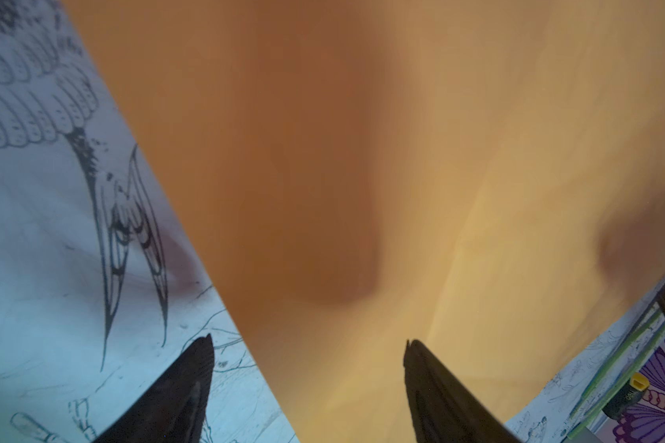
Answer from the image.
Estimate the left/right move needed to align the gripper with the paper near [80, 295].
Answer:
left 7.7 centimeters
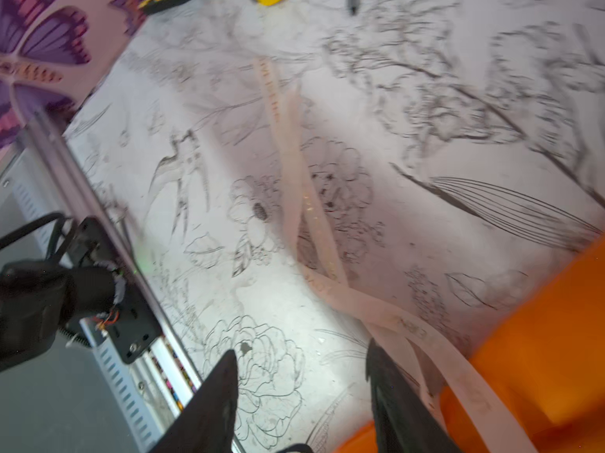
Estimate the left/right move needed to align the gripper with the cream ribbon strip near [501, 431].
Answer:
right 13.6 centimeters
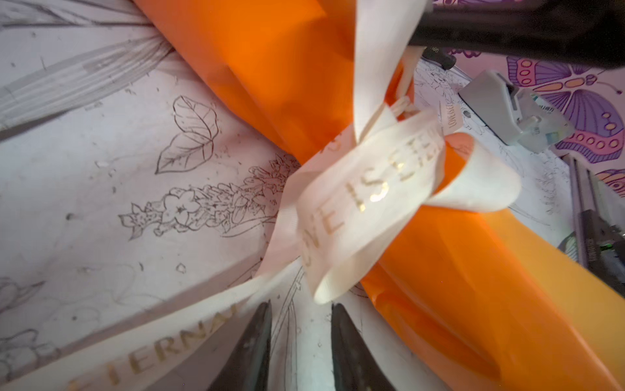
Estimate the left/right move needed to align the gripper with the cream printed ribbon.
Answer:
right 1.7 centimeters
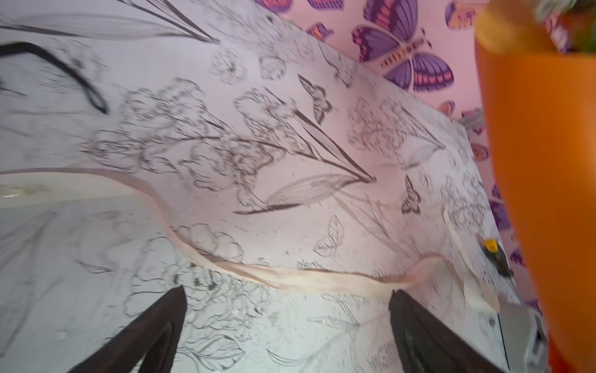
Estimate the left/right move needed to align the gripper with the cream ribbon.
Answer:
left 20.4 centimeters
